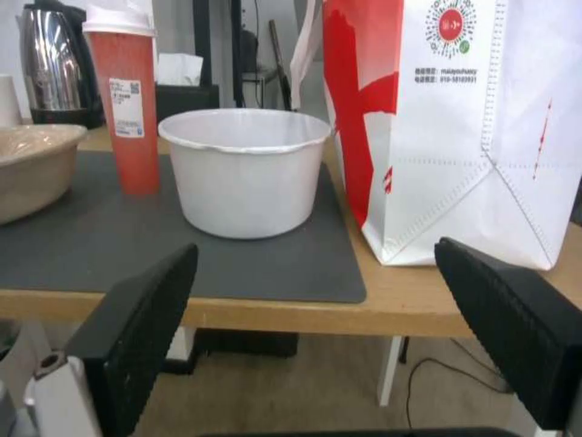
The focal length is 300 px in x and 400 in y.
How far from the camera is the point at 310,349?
138.4 centimetres

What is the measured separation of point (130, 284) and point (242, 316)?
0.19 meters

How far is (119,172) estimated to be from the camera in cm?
44.9

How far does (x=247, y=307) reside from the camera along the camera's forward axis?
27.2cm

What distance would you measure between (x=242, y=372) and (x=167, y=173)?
89.8cm

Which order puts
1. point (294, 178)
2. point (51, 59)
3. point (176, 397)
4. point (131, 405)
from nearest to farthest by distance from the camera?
point (131, 405)
point (294, 178)
point (51, 59)
point (176, 397)

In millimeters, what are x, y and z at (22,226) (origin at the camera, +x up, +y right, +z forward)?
(-5, -338, 365)

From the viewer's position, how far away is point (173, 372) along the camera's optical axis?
3.999ft

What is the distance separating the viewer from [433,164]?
12.28 inches

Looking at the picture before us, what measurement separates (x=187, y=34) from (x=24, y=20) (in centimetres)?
44.3

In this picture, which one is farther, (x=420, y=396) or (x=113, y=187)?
(x=420, y=396)

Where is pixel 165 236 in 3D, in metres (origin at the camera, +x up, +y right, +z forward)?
(-0.014, -0.155, 0.359)

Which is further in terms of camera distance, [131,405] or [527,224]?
[527,224]

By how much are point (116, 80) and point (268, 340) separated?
107.3 cm

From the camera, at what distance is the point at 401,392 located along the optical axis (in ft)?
4.09

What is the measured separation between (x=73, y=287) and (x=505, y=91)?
44.3 centimetres

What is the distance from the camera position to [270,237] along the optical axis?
14.60 inches

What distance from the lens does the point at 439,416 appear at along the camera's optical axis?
1148 millimetres

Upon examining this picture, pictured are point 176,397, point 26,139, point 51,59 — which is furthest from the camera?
point 176,397

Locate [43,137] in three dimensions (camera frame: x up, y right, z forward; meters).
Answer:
(0.099, -0.392, 0.459)

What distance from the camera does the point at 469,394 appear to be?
123.6 centimetres

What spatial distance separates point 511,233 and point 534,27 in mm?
156

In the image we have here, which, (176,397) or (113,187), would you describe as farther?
(176,397)
